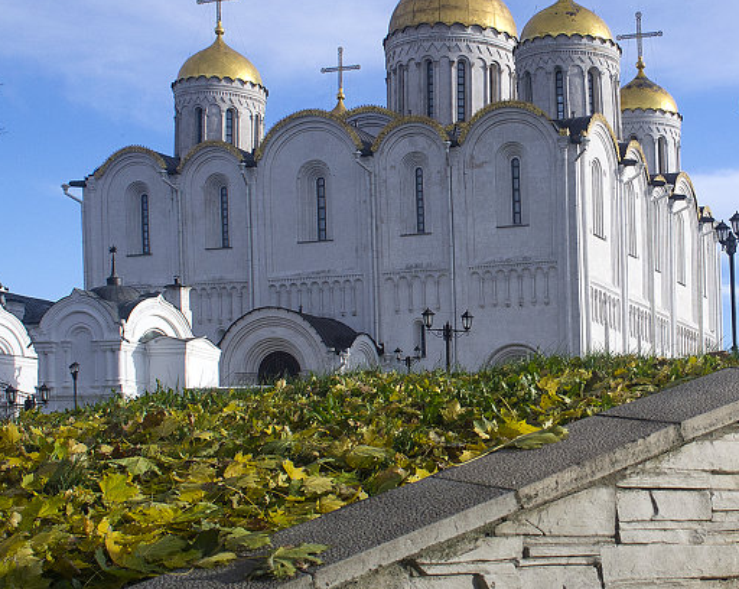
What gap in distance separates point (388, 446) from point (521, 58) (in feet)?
128

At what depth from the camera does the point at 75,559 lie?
3.99 meters

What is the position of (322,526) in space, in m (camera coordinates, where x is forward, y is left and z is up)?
(3.91, 0.14, -0.67)

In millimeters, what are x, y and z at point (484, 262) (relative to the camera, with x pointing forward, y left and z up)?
(36268, -3154, 899)

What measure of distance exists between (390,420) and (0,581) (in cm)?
255

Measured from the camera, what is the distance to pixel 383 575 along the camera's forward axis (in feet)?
12.0

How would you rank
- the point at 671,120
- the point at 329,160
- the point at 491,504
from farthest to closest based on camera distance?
the point at 671,120, the point at 329,160, the point at 491,504

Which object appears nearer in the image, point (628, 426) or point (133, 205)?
point (628, 426)

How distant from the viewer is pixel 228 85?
43.6m

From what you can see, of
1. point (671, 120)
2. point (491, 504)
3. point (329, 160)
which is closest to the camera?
point (491, 504)

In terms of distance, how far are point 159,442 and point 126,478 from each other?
1.21 m

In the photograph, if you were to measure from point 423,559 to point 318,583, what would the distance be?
36 cm

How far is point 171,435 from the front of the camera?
6229 millimetres

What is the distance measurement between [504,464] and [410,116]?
33.6 m

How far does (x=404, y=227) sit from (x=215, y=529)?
33515 mm

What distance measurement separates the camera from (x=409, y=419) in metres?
6.11

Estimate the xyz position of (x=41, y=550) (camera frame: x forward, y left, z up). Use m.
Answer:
(3.98, 0.97, -0.75)

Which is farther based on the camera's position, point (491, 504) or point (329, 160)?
point (329, 160)

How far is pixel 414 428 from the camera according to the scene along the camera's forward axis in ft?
18.8

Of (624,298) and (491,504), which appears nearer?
(491,504)

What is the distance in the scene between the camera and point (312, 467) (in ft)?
16.7

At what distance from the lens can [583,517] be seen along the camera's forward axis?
4.10 metres

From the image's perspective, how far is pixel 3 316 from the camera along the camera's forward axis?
3565 centimetres
